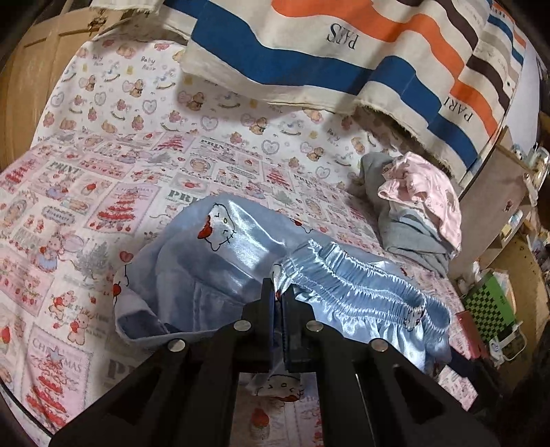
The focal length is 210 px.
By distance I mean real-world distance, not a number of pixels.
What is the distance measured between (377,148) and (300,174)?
0.202 meters

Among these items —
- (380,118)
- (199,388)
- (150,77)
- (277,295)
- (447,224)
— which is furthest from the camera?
(380,118)

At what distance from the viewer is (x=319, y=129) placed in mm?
377

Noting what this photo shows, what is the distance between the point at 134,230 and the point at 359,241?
0.295m

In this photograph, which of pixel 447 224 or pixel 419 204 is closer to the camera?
pixel 419 204

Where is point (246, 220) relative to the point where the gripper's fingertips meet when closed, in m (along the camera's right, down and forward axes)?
(-0.019, -0.041, 0.017)

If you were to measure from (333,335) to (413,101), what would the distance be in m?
0.434

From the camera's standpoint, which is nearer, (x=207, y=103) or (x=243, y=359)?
(x=243, y=359)

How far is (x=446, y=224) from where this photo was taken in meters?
0.348

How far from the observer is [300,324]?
0.272 ft

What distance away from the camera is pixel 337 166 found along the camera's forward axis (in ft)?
1.453

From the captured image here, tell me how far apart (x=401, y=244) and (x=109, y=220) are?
1.343 ft

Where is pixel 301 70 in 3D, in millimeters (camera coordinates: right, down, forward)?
(41, -241, 251)

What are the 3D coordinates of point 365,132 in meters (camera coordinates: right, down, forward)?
(0.197, -0.210, 0.393)

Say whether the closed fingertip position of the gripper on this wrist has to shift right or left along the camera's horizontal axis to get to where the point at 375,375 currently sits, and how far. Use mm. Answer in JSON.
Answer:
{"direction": "right", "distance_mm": 34}

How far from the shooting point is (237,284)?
0.134 meters

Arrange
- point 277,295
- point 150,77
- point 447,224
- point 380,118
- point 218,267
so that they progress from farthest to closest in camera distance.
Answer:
point 380,118 → point 447,224 → point 150,77 → point 218,267 → point 277,295

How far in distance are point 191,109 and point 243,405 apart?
42.6 centimetres

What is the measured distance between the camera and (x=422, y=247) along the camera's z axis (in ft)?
1.106

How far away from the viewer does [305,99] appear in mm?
324

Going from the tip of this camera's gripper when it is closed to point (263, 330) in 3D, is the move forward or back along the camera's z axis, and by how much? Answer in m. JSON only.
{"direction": "back", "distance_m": 0.052}

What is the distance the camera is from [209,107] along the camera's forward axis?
330 millimetres

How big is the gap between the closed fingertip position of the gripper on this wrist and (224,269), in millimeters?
33

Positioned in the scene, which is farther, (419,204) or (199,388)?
(419,204)

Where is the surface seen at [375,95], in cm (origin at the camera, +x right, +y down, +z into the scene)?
(15.9, -21.0, 25.4)

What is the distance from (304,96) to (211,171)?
21.9 centimetres

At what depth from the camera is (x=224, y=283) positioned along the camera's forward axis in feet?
0.434
